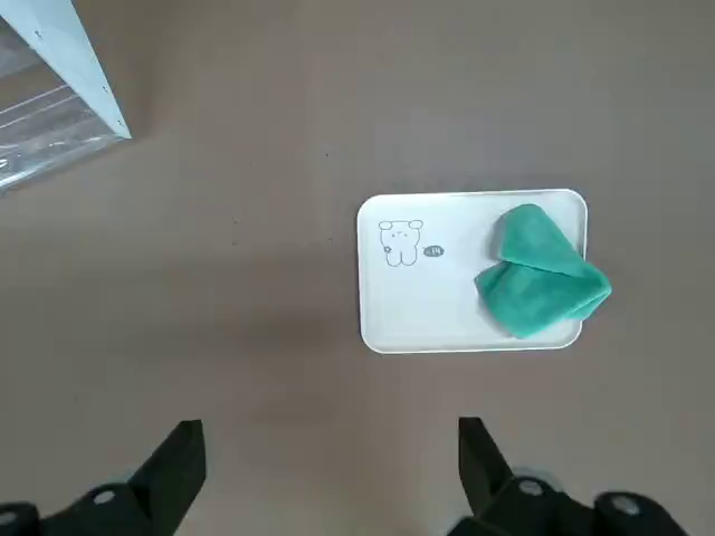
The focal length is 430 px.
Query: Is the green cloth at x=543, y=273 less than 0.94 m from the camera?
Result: yes
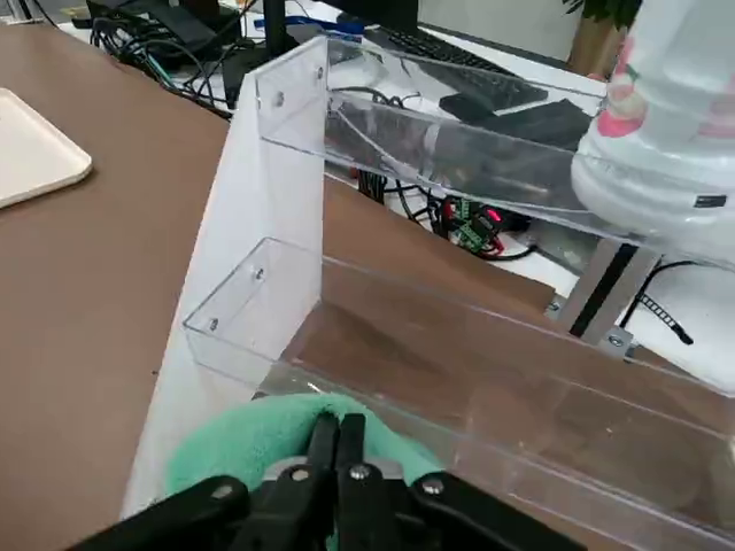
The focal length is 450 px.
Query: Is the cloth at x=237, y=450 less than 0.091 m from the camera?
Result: no
